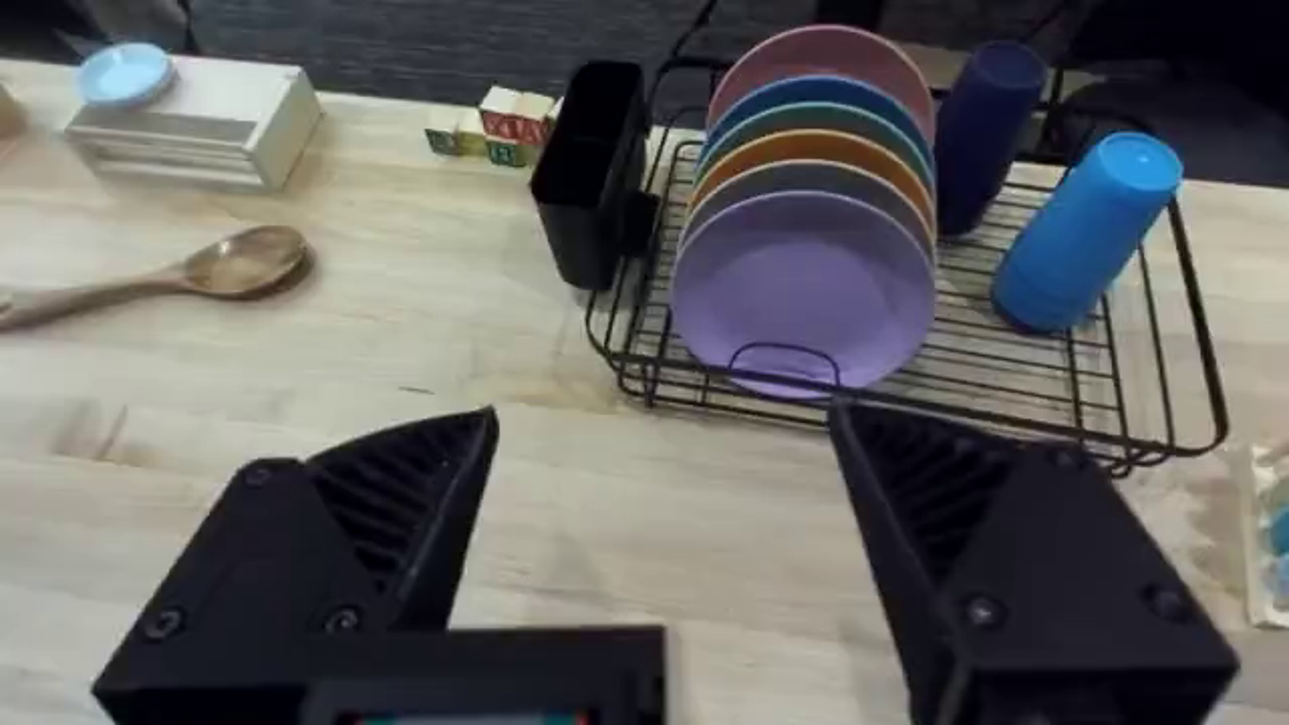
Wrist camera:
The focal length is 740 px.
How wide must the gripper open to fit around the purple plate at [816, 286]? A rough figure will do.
7 inches.
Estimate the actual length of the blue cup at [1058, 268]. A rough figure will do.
6 inches.
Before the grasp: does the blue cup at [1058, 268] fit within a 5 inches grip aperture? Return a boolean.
True
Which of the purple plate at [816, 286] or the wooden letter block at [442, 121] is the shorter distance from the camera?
The purple plate.
